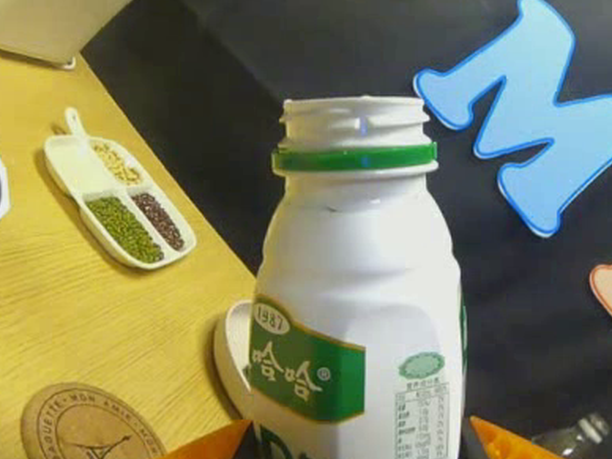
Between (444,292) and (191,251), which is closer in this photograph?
(444,292)

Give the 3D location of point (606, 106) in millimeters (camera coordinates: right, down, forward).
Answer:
(498, -240, 741)

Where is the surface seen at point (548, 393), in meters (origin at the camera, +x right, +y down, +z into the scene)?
(0.432, 0.347, 0.825)

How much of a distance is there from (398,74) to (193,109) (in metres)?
0.344

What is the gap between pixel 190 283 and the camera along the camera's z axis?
532 millimetres

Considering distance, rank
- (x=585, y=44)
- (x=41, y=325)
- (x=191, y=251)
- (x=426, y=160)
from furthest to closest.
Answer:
(x=585, y=44), (x=191, y=251), (x=41, y=325), (x=426, y=160)

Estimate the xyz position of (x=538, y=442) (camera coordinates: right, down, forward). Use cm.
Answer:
(19.7, 21.5, 38.2)

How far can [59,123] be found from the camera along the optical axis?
0.568 m

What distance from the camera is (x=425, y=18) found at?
30.11 inches

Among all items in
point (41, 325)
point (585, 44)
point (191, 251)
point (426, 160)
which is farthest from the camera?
point (585, 44)

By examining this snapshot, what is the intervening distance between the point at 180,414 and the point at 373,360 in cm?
28.8

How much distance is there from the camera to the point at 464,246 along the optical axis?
31.78 inches

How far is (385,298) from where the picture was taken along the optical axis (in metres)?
0.102

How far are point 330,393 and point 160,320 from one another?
0.354 m

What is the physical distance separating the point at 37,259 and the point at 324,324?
0.329 metres

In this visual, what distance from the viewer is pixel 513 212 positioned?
0.789 meters

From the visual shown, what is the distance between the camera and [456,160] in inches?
31.06

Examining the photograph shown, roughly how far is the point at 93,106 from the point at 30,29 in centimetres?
20.1

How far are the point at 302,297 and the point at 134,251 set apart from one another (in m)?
0.384

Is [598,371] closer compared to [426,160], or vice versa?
[426,160]

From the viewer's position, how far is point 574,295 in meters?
0.794

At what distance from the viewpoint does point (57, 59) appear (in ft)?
2.171
